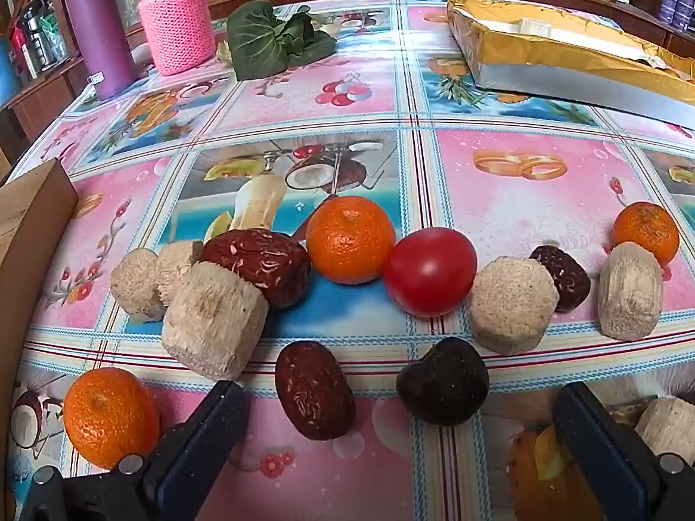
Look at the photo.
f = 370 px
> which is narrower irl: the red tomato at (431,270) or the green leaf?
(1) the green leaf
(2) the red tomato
2
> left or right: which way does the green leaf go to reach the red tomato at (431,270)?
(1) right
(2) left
1
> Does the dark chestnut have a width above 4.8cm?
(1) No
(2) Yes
1
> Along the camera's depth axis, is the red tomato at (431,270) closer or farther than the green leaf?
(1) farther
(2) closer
2
